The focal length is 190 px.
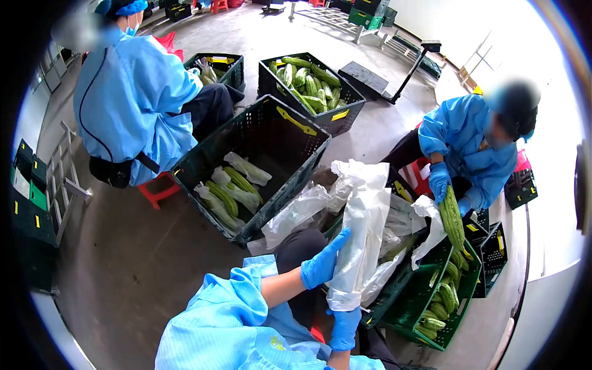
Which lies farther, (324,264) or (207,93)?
(207,93)

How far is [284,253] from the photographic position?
1.537 ft

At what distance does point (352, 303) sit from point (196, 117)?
2.625ft

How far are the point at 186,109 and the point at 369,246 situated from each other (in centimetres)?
74.5

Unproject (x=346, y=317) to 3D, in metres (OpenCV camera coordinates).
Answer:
(0.103, 0.291, 0.343)

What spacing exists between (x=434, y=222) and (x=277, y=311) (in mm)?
553

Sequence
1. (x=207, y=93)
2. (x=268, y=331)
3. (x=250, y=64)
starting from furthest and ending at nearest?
(x=250, y=64)
(x=207, y=93)
(x=268, y=331)

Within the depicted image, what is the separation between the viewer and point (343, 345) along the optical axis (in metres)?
0.308

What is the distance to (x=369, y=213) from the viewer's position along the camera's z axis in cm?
39.0

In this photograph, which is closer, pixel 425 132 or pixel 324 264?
pixel 324 264

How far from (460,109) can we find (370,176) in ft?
1.900

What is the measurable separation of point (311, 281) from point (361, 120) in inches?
48.87

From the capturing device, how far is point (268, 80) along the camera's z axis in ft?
3.356

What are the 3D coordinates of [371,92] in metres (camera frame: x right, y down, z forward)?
(0.614, -0.818, 1.425)

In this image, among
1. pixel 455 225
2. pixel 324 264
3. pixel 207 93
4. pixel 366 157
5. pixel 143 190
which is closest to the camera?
pixel 324 264

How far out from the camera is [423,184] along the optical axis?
1.036m

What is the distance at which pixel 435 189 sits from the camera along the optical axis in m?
0.567

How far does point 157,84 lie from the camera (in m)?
0.382

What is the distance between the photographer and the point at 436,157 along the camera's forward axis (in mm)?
619

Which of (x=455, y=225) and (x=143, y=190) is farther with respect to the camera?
(x=143, y=190)

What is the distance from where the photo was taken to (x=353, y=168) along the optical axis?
0.432 m

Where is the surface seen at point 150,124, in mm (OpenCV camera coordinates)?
(-496, -207, 456)

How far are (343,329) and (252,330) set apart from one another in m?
0.229
